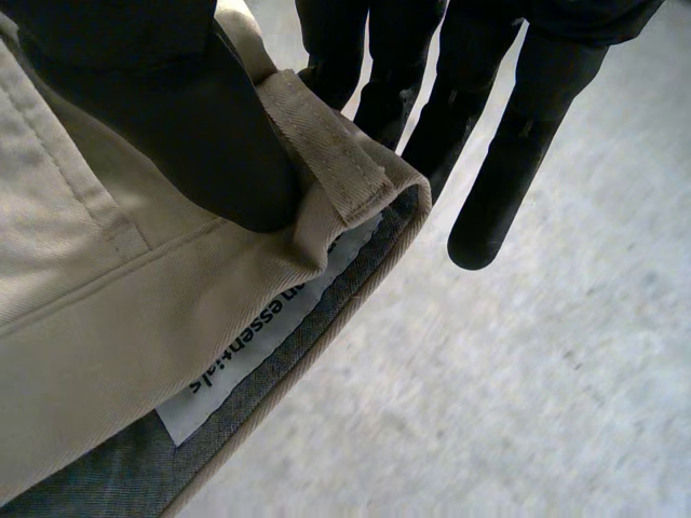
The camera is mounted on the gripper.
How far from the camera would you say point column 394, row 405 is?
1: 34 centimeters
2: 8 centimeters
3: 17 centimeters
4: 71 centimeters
4
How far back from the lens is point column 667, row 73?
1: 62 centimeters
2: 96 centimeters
2
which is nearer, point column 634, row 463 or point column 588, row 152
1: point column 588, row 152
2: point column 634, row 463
2
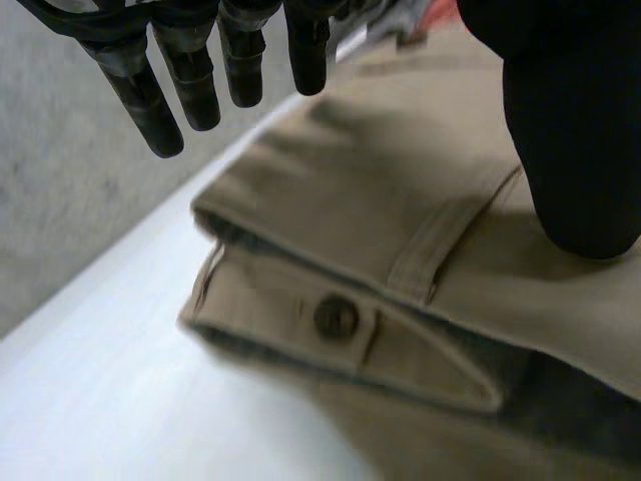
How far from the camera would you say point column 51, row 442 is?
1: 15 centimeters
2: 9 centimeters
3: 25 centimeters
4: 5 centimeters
3
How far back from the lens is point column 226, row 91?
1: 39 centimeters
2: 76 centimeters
2
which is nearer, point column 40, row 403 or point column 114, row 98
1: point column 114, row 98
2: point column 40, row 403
2
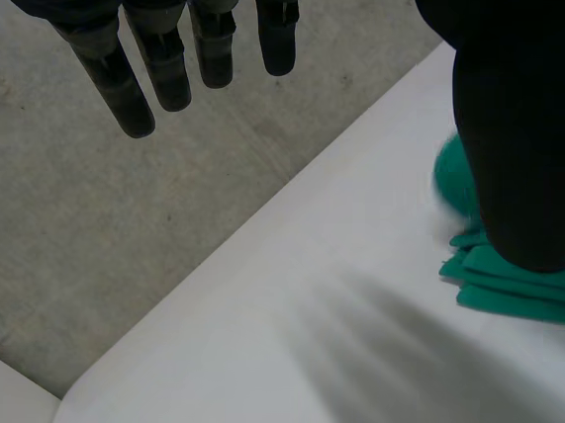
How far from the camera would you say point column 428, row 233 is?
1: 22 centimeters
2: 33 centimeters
2
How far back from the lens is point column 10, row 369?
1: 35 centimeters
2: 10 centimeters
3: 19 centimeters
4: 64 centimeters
4
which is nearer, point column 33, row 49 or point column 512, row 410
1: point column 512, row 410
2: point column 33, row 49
1
